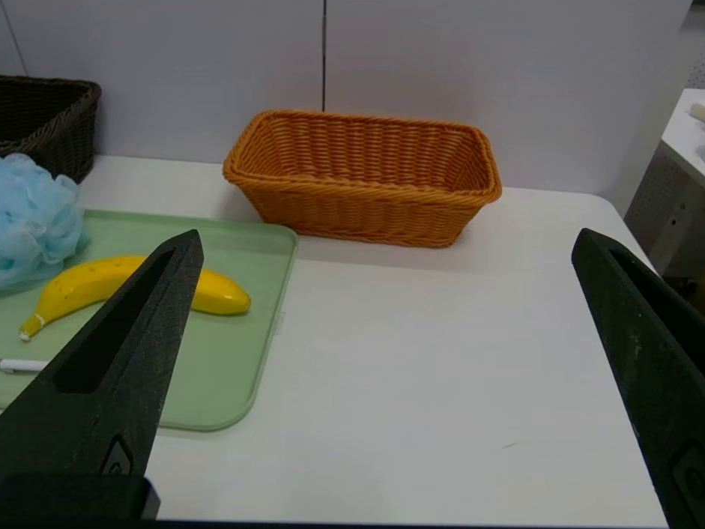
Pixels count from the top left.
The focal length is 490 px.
Nearer to camera: the point at 66,387, or the point at 631,50? Reply in plain English.
Answer: Of the point at 631,50 and the point at 66,387, the one nearer the lens is the point at 66,387.
At what distance from the camera does the point at 339,34 appear (centimeters)? Reply in plain English.
Answer: The distance from the camera to the point at 339,34 is 57.6 centimetres.
How far is it from the point at 339,34 over to the point at 355,85 (centimeters)? Reply in plain English.
Answer: distance from the point at 339,34 to the point at 355,85 is roughly 6.4 centimetres
Judge whether the point at 152,244 lies more than 20 centimetres away from the camera.
Answer: Yes
Measure how far the point at 66,387 and the point at 152,244 are from each other. Measure in centimeters. Reply in plain English.
Answer: The distance separating the point at 66,387 and the point at 152,244 is roughly 48.8 centimetres.
